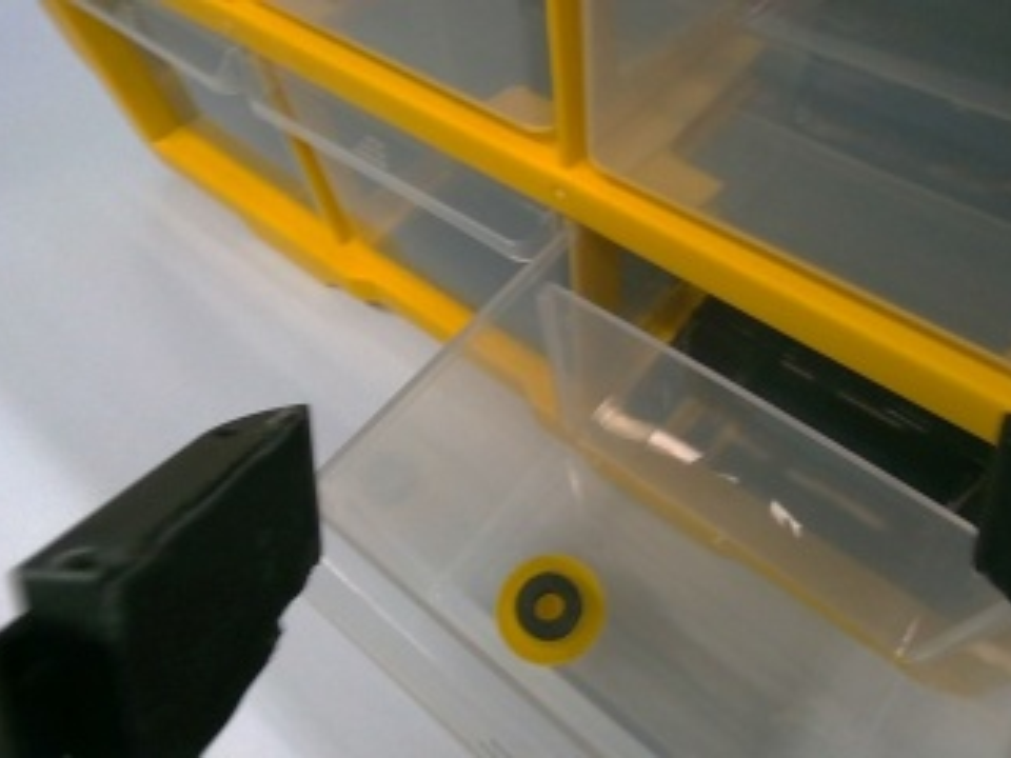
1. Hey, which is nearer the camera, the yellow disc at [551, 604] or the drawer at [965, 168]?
The drawer.
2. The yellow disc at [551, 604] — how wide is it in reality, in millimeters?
About 29 millimeters.
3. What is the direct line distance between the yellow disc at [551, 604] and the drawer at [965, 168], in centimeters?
About 14.1 centimeters.
